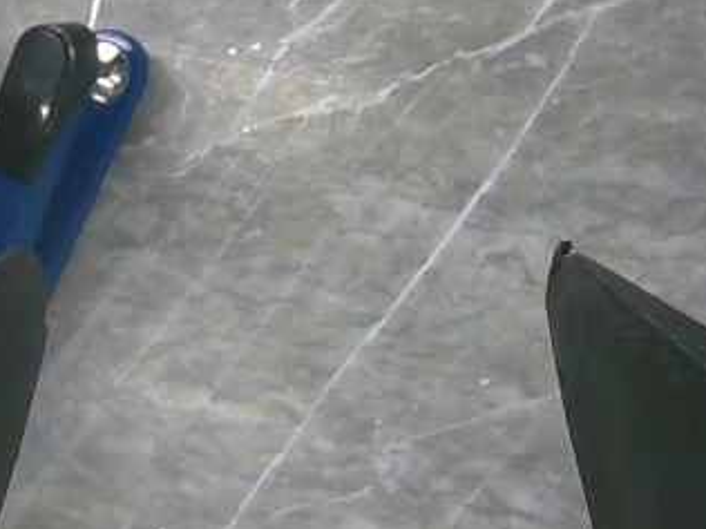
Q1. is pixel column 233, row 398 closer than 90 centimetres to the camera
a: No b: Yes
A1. b

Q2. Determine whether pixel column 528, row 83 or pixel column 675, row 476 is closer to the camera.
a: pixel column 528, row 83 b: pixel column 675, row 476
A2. b

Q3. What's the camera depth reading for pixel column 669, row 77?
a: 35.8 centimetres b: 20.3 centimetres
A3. a

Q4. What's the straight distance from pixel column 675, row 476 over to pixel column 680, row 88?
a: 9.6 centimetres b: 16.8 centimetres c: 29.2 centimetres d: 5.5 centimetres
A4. c

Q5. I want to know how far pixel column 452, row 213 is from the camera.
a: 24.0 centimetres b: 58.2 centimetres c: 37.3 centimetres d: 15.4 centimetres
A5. c

